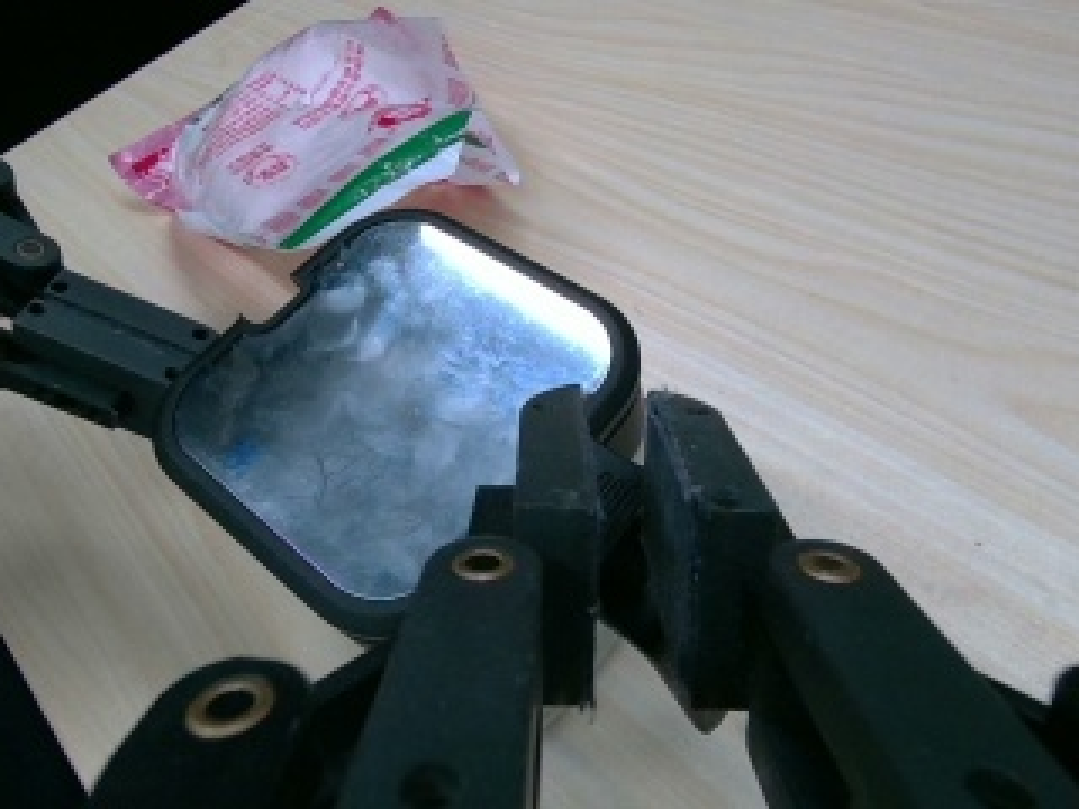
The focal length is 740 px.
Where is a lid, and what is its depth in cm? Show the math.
Position in the image: (396, 406)
Edge pixels: (243, 542), (547, 275)
Span in pixels = √((547 - 243)² + (542 - 275)²) = 405 px
Actual span ≈ 7.1 cm
Depth = focal length × actual span / span in pixels = 740 × 7.1 / 405 = 13.0 cm
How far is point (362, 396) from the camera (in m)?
0.139
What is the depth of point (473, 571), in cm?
7.0
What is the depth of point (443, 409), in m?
0.123
